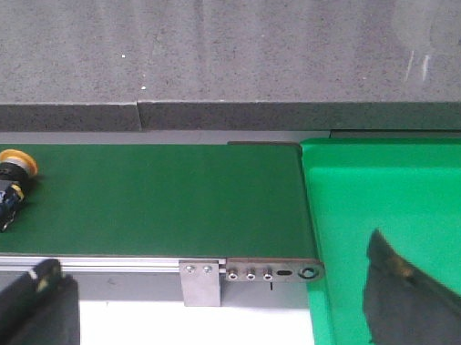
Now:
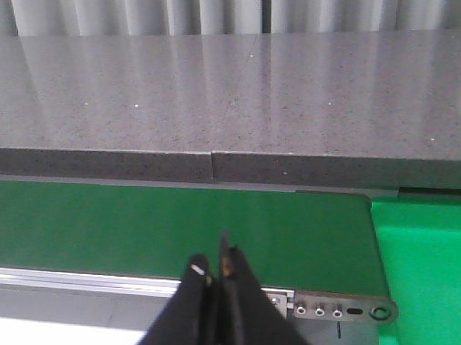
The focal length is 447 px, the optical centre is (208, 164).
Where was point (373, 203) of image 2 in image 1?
[305, 147]
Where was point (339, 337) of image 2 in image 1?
[271, 289]
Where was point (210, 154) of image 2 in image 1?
[136, 104]
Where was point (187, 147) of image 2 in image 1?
[110, 96]
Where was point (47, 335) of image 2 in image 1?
out of view
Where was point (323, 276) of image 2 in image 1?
[254, 239]
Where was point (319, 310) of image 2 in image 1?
[250, 275]
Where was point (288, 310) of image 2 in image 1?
[220, 275]
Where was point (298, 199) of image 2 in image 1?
[230, 153]
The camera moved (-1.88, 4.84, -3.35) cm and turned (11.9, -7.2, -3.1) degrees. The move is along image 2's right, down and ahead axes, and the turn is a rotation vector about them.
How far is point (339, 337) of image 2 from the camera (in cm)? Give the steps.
Same point in image 1: (271, 289)
Lens distortion: small
With the camera's turn undone = (271, 289) rotated by (-11.9, 7.2, 3.1) degrees = (328, 407)
Parallax in y = 407 − 337 = 70 px
Pixels from centre = 407 − 164 = 243 px
Depth = (focal length × move down − pixels from centre × move ahead) ÷ parallax = (447 × 4.84 − 243 × (-3.35)) ÷ 70 = (2163.48 − (-814.05)) ÷ 70 = 2977.53 ÷ 70 = 42.5 cm
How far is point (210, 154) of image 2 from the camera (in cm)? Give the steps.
Same point in image 1: (136, 104)
Lens distortion: small
With the camera's turn undone = (136, 104) rotated by (-11.9, 7.2, 3.1) degrees = (194, 195)
Parallax in y = 195 − 154 = 41 px
Pixels from centre = 195 − 164 = 31 px
Depth = (focal length × move down − pixels from centre × move ahead) ÷ parallax = (447 × 4.84 − 31 × (-3.35)) ÷ 41 = (2163.48 − (-103.85)) ÷ 41 = 2267.33 ÷ 41 = 55.3 cm
